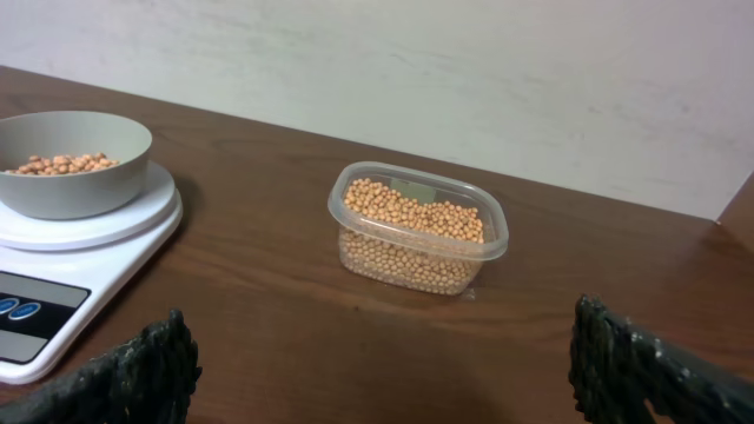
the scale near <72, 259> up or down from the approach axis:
Down
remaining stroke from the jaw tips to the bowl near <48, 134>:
0.26 m
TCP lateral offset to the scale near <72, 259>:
Left: 0.22 m
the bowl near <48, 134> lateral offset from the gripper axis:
Left: 0.29 m
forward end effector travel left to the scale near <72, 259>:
0.17 m
